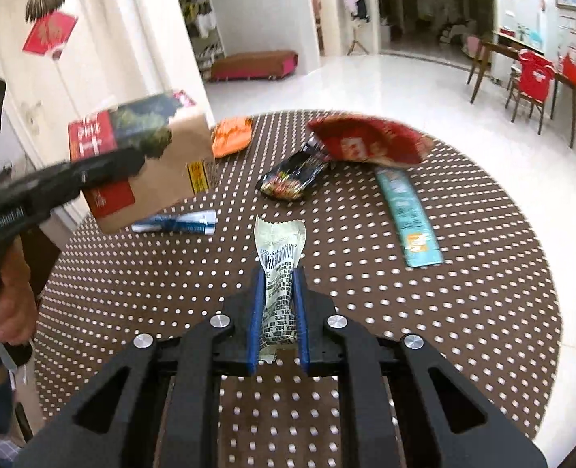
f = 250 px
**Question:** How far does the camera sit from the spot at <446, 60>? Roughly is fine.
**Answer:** about 112in

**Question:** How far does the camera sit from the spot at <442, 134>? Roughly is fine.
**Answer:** about 60in

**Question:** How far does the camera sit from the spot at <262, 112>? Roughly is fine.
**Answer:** about 82in

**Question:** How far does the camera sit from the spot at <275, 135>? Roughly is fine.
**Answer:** about 12in

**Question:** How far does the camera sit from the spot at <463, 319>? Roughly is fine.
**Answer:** about 5in

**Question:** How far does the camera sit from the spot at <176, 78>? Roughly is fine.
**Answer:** about 54in

